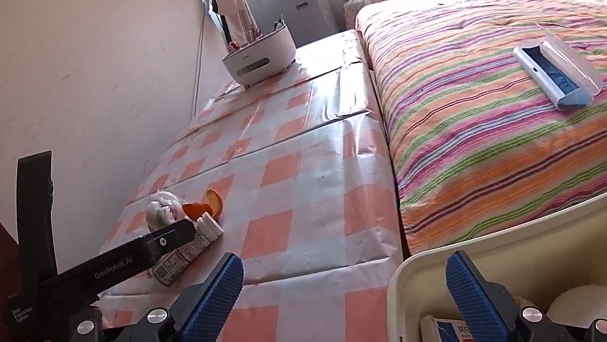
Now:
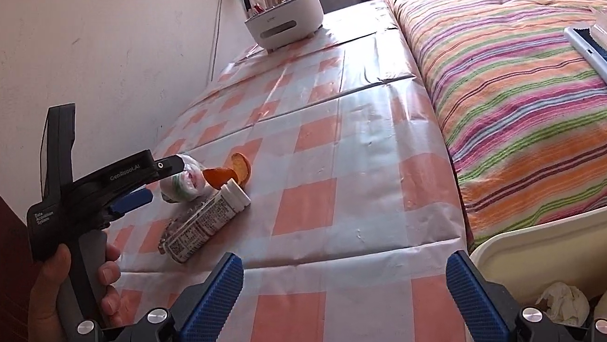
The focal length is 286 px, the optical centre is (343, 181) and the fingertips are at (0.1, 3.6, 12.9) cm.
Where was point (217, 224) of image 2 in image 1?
[195, 252]
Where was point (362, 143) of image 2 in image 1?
[315, 177]
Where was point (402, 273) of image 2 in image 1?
[338, 288]
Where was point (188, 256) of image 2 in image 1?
[172, 279]
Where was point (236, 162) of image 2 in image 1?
[210, 197]
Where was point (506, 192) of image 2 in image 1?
[441, 214]
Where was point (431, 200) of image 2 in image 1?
[367, 226]
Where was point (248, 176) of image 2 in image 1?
[220, 210]
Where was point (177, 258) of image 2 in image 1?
[162, 281]
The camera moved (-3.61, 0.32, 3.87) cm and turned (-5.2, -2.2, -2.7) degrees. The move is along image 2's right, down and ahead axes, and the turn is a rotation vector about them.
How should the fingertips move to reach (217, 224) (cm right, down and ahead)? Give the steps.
Same point in image 1: (195, 252)
Lens distortion: too large to triangulate
Depth by eye ~ 25.6 cm
Right of the camera ~ -12.2 cm
Down from the camera ~ 4.2 cm
From the fingertips = (right, down, depth) - fingertips = (-12.2, 4.2, 25.6) - (0.1, 3.6, 12.9) = (-12.3, 0.6, 12.7) cm
Between the fingers? no
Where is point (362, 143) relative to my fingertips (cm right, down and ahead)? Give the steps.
Same point in image 1: (315, 177)
Lens distortion: small
Corrected for the turn = (315, 177) rotated by (5.2, 2.2, 2.7) degrees = (327, 150)
Parallax in x = 327 - 362 = -35 px
Pixels from centre = 327 - 343 = -16 px
Depth = (focal length * move right - pixels from centre * move ahead) / parallax = (286 * (-3.61) - (-16) * 3.87) / (-35) = (-1032.46 - (-61.92)) / (-35) = -970.54 / (-35) = 27.7 cm
Right of the camera = (x - centre x) * depth / focal length = (362 - 343) * 27.7 / 286 = 1.8 cm
Down from the camera = (y - centre y) * depth / focal length = (143 - 181) * 27.7 / 286 = -3.7 cm
From the fingertips = (right, down, depth) - fingertips = (1.8, -3.7, 27.7) - (0.1, 3.6, 12.9) = (1.7, -7.3, 14.8) cm
Between the fingers? no
